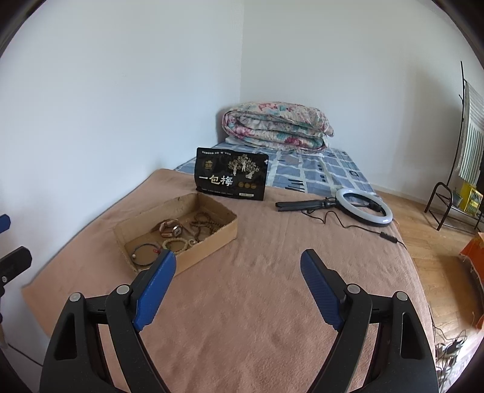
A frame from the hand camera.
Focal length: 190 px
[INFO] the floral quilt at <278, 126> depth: 112.1 cm
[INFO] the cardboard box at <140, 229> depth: 41.2 cm
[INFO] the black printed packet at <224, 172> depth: 58.6 cm
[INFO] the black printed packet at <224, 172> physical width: 14.9 cm
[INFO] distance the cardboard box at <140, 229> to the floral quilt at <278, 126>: 103.1 cm
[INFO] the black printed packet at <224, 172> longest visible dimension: 23.2 cm
